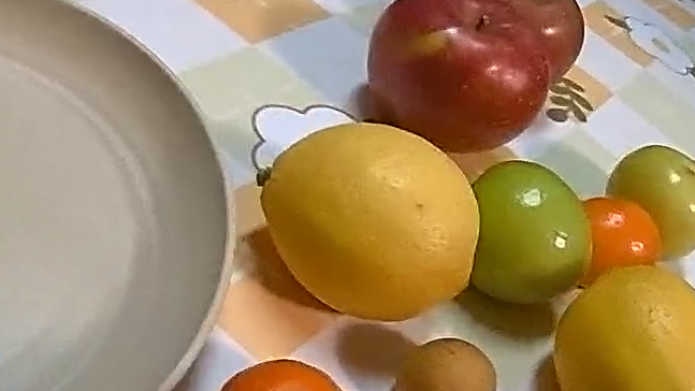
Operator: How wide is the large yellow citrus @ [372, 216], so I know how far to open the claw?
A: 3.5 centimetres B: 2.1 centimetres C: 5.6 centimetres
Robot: C
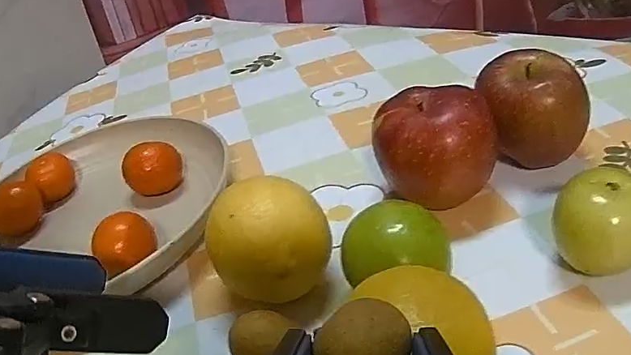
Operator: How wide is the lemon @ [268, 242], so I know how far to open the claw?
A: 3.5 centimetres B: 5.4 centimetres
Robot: B
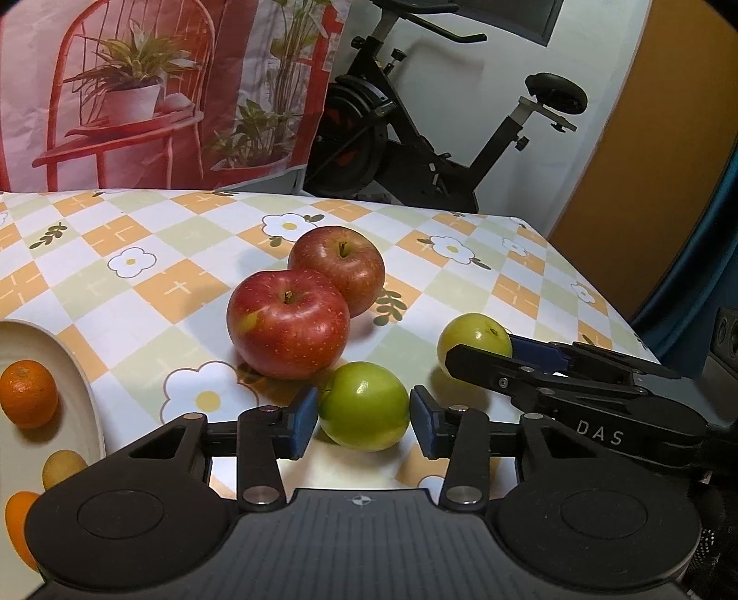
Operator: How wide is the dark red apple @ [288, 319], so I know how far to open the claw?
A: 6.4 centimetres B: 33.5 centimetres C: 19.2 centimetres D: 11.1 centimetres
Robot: A
